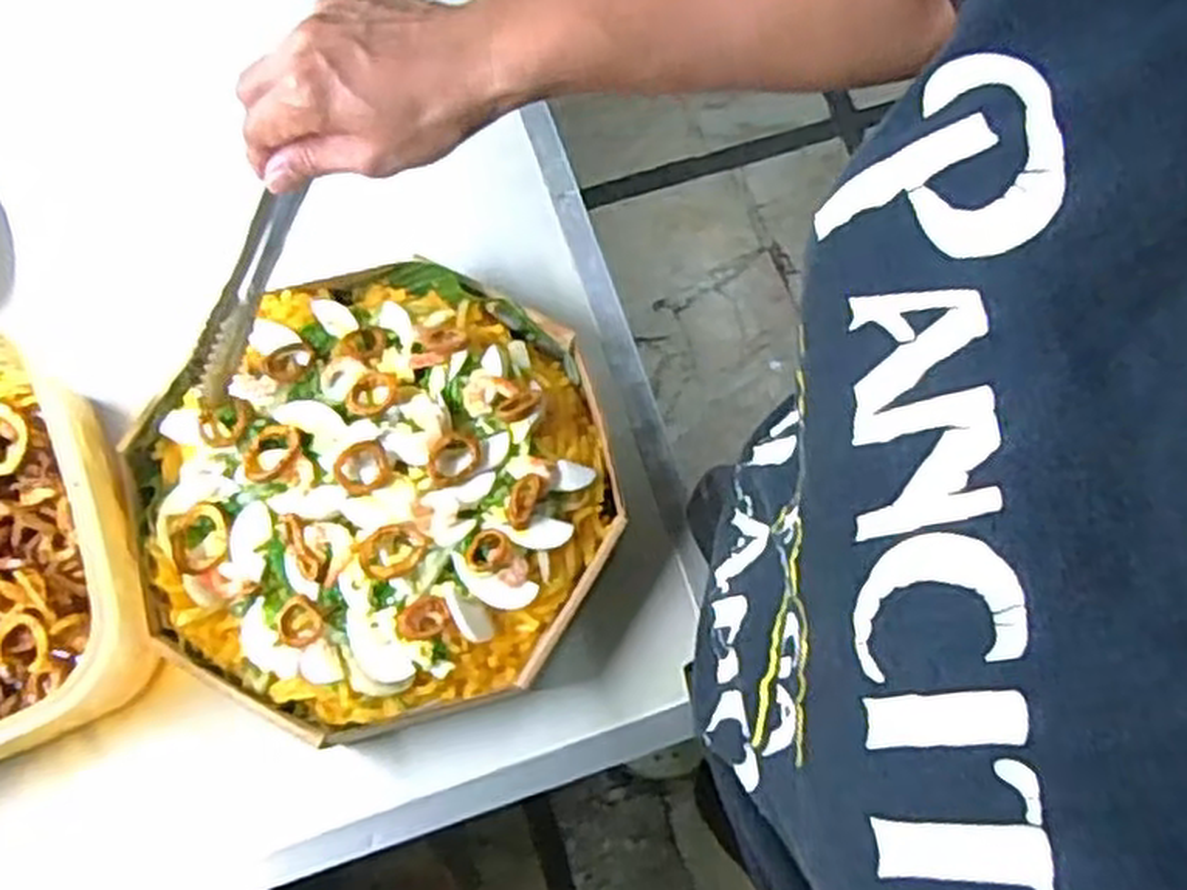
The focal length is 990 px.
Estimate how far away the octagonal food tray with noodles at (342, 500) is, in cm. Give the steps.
Edge pixels: (131, 500), (623, 503)
Real size: about 27.3 cm
Apparent size = sqrt((623 - 131)^2 + (503 - 500)^2) = 492 px
Distance from the camera = focal length * real size / apparent size = 990 * 27.3 / 492 = 54.9 cm
